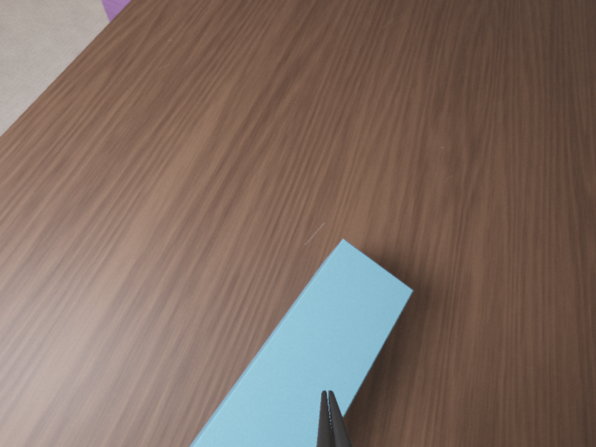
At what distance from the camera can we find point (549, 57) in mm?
438

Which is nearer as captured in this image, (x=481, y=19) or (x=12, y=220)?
(x=12, y=220)

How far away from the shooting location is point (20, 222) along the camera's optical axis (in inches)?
9.64

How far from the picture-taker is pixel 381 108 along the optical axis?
351 mm

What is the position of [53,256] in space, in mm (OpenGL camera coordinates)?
(-182, -24, -239)

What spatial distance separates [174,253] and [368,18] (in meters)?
0.372

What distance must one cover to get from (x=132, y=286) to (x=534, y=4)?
0.656m

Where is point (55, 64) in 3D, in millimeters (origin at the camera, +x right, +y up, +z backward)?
(-916, 600, -1219)

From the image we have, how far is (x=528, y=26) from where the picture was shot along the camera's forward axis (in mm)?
459

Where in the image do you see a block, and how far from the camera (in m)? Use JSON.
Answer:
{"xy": [311, 356], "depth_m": 0.188}

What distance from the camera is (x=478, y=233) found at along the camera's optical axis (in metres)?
0.309

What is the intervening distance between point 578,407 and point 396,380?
154 millimetres

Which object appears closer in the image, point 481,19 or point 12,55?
point 481,19

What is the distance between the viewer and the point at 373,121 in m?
0.342

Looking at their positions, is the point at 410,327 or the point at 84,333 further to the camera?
the point at 410,327

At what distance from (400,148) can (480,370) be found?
0.213 m

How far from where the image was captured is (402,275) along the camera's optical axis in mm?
279

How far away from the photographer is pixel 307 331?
7.60 inches
